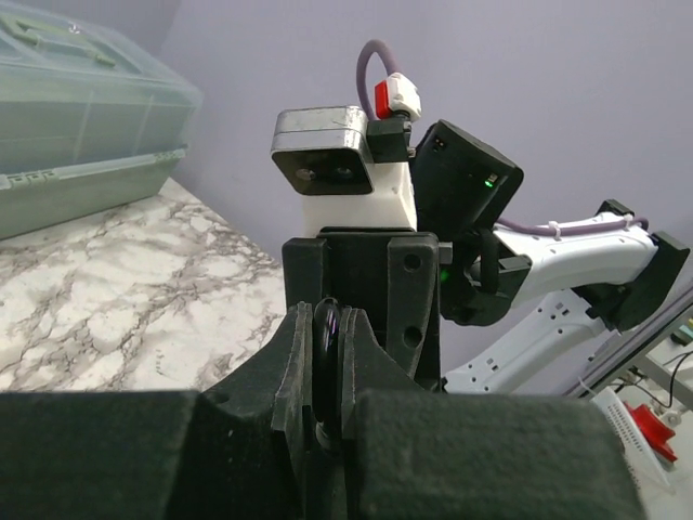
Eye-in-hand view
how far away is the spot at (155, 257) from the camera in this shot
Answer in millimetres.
652
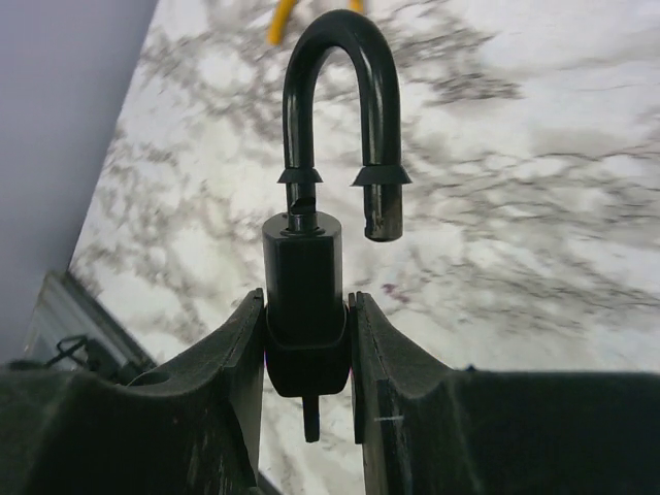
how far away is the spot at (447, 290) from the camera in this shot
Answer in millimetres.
299
